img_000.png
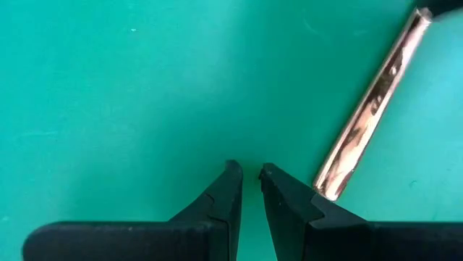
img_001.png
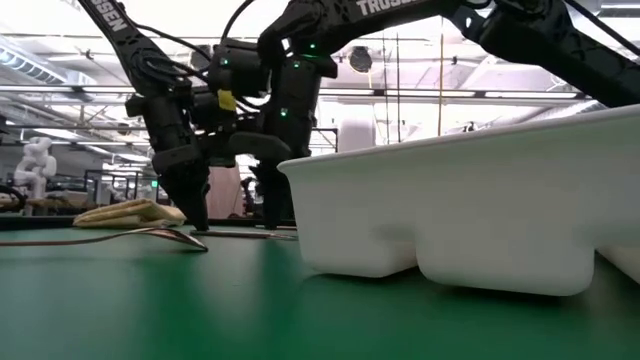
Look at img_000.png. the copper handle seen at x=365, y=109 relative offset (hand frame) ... right 0.05 m, up 0.03 m, forward 0.01 m
